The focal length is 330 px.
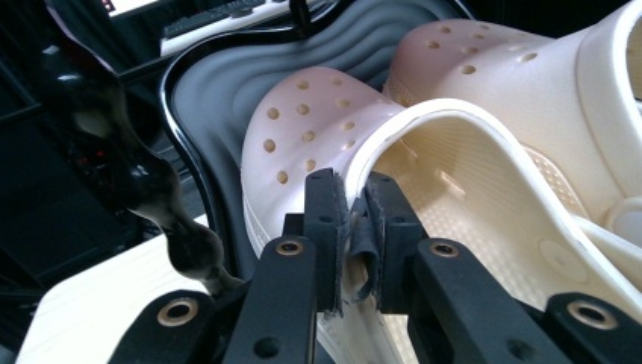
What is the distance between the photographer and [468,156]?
125 millimetres

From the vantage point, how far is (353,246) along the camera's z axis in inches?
3.21

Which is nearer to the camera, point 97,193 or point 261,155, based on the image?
point 261,155

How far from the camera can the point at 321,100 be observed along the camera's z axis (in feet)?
0.570

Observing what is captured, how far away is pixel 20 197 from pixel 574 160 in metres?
1.650

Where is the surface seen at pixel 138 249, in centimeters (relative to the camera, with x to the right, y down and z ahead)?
(-25.5, 9.4, 45.7)

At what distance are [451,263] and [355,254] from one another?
0.024 meters

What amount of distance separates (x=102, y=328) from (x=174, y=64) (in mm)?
299

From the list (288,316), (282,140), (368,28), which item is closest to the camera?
(288,316)

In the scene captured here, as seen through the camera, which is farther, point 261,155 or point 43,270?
point 43,270

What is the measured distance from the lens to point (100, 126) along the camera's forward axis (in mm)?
76

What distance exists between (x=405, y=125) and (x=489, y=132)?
0.089ft

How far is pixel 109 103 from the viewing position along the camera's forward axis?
0.075 m

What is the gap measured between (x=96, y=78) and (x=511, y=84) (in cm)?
13.8

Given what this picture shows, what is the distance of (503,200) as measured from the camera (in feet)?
0.395

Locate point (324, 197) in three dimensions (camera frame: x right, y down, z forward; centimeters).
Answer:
(0.1, 0.4, 8.8)

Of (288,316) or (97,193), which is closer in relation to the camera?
(288,316)

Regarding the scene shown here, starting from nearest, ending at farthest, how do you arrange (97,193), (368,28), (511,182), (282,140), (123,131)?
(123,131) → (511,182) → (282,140) → (368,28) → (97,193)

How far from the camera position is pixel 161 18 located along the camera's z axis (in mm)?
1451

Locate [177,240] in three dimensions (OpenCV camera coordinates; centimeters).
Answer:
(-4.3, 1.7, 9.8)

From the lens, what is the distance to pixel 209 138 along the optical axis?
25.3 centimetres

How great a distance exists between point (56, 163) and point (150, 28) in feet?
2.324

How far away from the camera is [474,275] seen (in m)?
0.062
